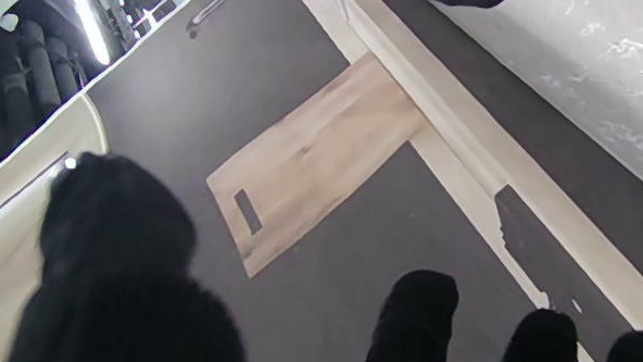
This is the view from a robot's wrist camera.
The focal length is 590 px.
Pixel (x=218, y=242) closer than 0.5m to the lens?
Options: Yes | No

No

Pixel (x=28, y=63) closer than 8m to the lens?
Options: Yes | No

Yes

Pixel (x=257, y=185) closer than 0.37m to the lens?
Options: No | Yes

No

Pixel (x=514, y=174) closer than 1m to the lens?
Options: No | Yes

Yes

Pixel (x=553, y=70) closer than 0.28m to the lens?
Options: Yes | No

No

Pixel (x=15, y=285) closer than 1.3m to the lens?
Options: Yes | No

Yes

